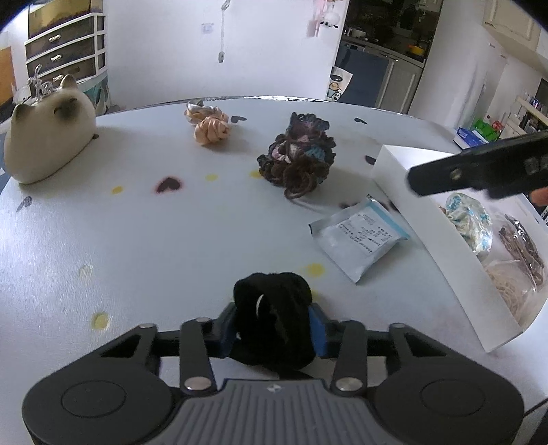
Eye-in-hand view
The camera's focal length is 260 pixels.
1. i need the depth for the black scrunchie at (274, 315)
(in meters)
0.140m.
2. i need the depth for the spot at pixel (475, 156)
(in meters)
0.089m.
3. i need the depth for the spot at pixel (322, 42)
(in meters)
0.968m.
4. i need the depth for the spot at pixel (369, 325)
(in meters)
0.185m.
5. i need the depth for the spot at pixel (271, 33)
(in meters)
0.884m.
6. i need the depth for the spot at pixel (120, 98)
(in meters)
0.914m.
